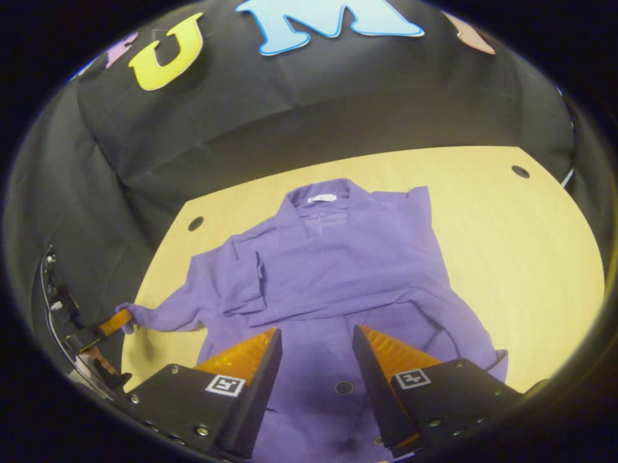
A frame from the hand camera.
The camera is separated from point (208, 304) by 29.7 cm.
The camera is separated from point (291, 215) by 37.4 cm.
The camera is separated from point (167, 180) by 54.2 cm.
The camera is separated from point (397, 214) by 29.5 cm.
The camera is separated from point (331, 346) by 20.3 cm.
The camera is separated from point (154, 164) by 49.1 cm.
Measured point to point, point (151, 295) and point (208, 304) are 25.6 cm apart.
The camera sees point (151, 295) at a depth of 38.9 cm.
